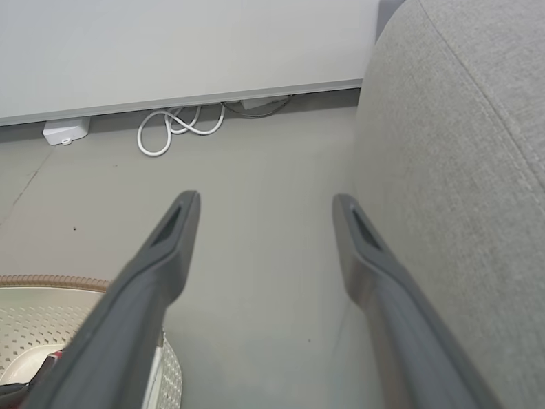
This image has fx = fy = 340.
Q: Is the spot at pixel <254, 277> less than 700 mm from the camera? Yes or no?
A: Yes.
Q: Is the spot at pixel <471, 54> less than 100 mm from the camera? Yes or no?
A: No.
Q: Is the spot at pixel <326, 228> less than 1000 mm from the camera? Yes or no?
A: Yes.
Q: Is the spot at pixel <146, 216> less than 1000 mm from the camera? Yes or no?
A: Yes.
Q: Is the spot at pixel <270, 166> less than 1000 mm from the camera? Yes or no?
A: Yes.
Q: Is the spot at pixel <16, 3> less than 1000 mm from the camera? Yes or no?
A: Yes.
